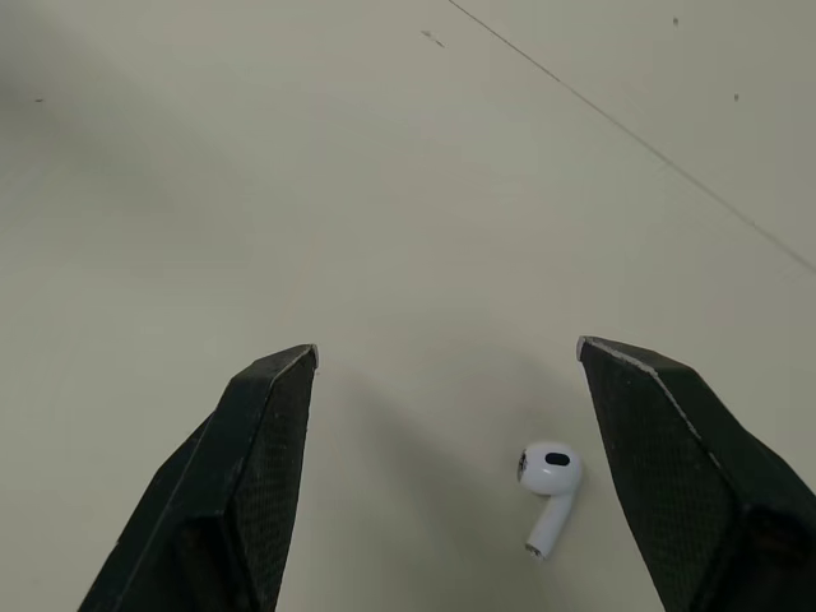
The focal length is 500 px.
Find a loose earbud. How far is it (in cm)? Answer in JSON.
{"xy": [552, 474], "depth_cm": 13.6}
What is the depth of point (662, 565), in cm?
7.1
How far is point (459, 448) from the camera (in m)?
0.14
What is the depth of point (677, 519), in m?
0.07
